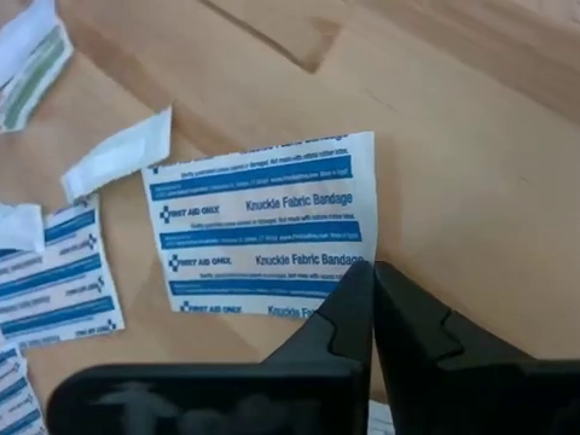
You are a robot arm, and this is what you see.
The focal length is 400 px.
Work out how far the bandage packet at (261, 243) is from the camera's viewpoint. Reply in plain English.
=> In camera coordinates, the bandage packet at (261, 243) has a depth of 13.1 cm.
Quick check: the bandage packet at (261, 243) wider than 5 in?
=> nope
